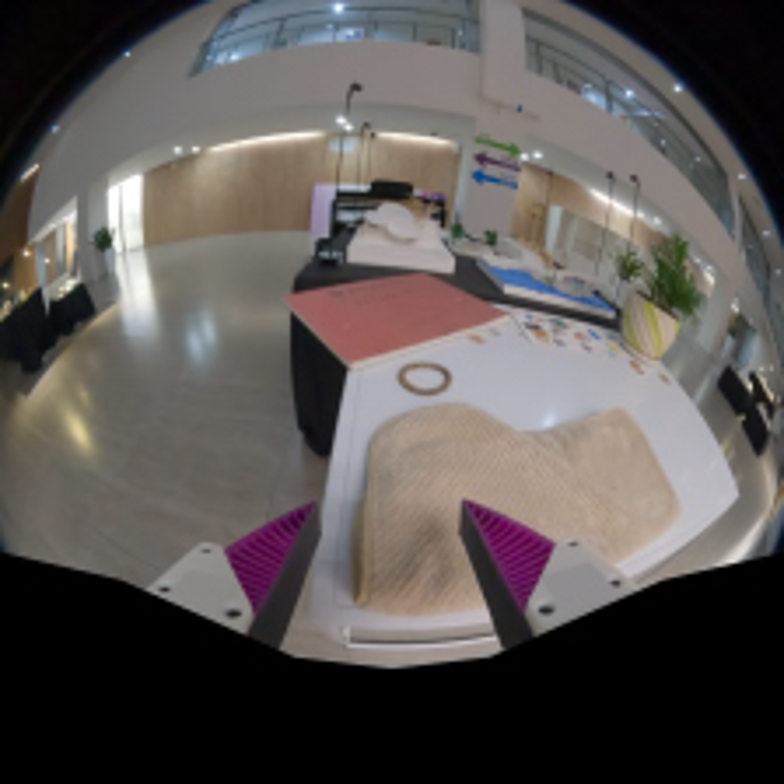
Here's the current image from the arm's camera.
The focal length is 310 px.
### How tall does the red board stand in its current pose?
0.6 inches

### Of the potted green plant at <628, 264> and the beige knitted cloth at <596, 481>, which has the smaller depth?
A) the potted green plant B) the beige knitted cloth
B

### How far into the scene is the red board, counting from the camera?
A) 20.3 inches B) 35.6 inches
A

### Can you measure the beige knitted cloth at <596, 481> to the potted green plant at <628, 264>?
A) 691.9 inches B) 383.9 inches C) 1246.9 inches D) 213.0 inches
D

